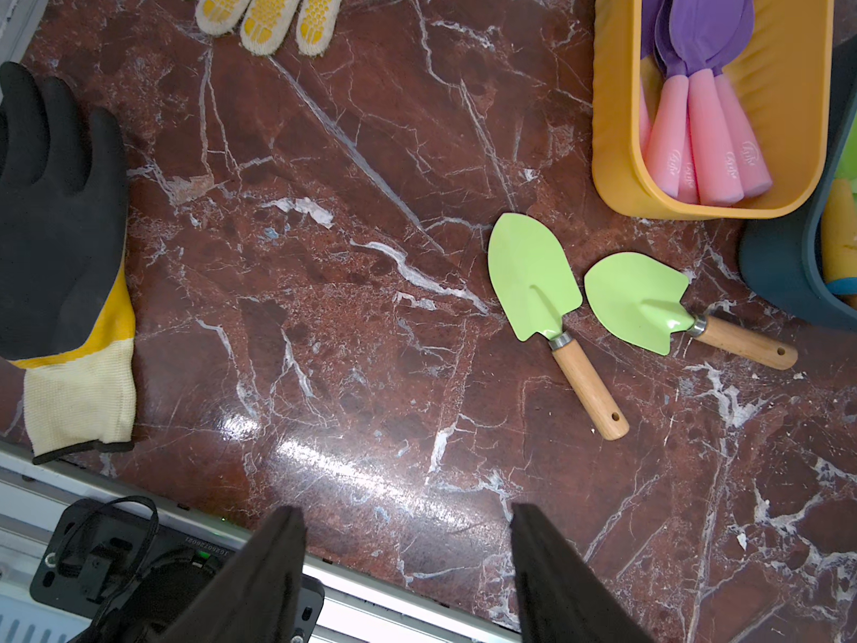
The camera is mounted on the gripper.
What horizontal-and-vertical displacement aligns the gripper with the yellow dotted glove at column 216, row 25?
(1) right by 13.9 cm, down by 15.0 cm (2) left by 13.9 cm, up by 15.0 cm (3) left by 13.9 cm, down by 15.0 cm (4) right by 13.9 cm, up by 15.0 cm
2

What horizontal-and-vertical displacement aligns the gripper with the purple shovel at column 702, row 21?
(1) right by 24.4 cm, down by 16.0 cm (2) left by 24.4 cm, down by 16.0 cm (3) right by 24.4 cm, up by 16.0 cm (4) left by 24.4 cm, up by 16.0 cm
3

What horizontal-and-vertical displacement aligns the gripper with the matt plastic yellow tub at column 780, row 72?
(1) right by 31.0 cm, up by 12.4 cm (2) left by 31.0 cm, down by 12.4 cm (3) right by 31.0 cm, down by 12.4 cm (4) left by 31.0 cm, up by 12.4 cm
1

Let me know the depth of the matt plastic yellow tub.
(1) 12.0 cm (2) 18.9 cm (3) 46.6 cm (4) 29.7 cm
4

If the hand keeps moving straight where it points, how far until the fingertips are level with the yellow dotted glove at column 216, row 25?
(1) 53.0 cm (2) 26.7 cm
2

Tell me how much farther the gripper must advance to line up with the purple shovel at column 702, row 21.
(1) 51.4 cm (2) 30.4 cm
2

